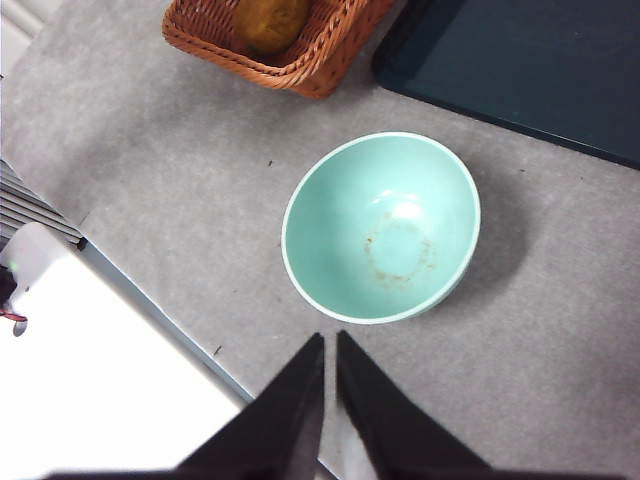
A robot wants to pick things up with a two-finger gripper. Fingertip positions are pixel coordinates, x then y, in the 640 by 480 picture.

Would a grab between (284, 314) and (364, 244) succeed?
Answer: Yes

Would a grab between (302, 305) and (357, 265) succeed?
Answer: Yes

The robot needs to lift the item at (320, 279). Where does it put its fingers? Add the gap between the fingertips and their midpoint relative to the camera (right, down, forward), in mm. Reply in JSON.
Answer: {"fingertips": [[417, 231], [476, 177]], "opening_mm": 47, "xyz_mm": [71, -20, 267]}

